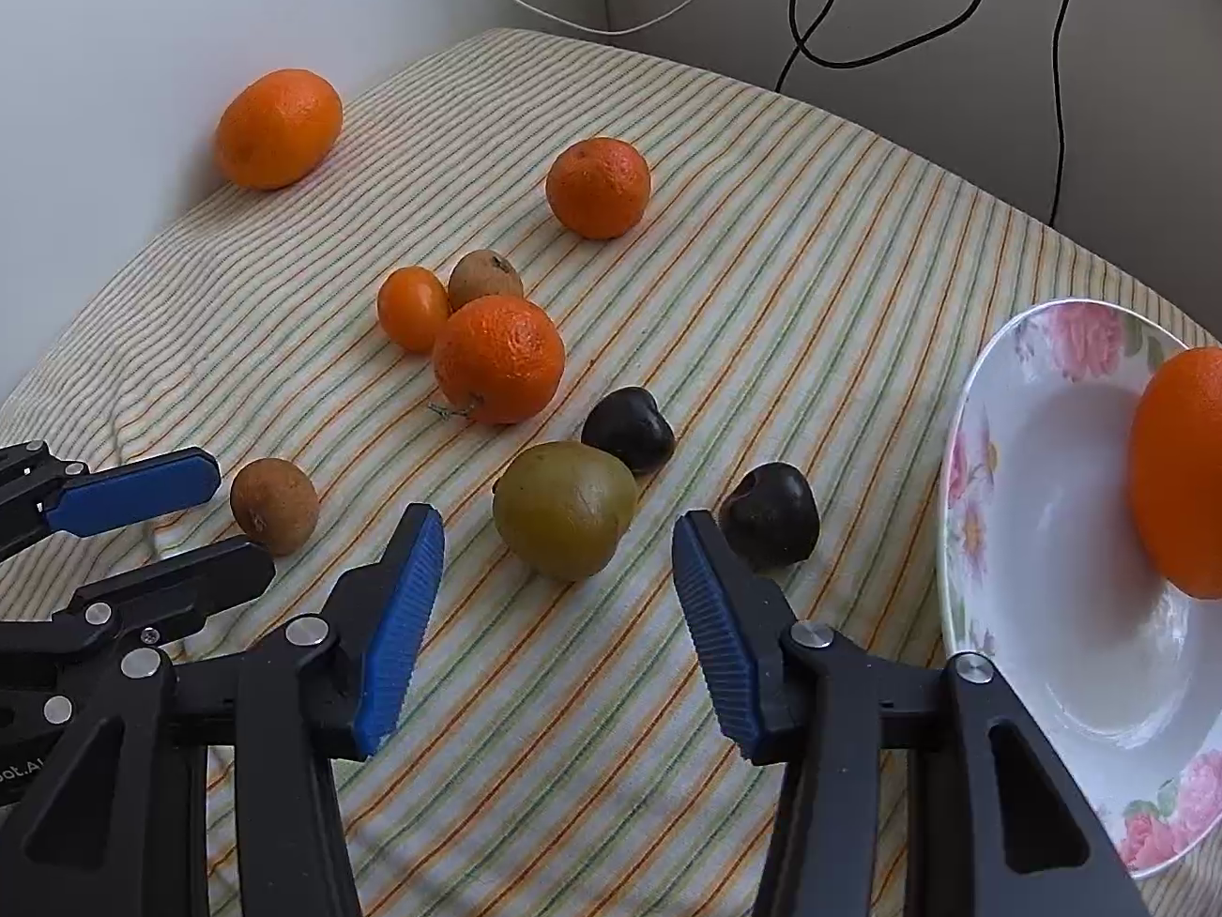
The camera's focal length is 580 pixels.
**When the orange at (279, 127) is dragged toward the photo's centre, which side of it leads, left or right? Answer in JSON.**
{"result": "right"}

**Is the orange at (279, 127) farther from the left or right edge of the photo? Answer in JSON.**
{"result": "right"}

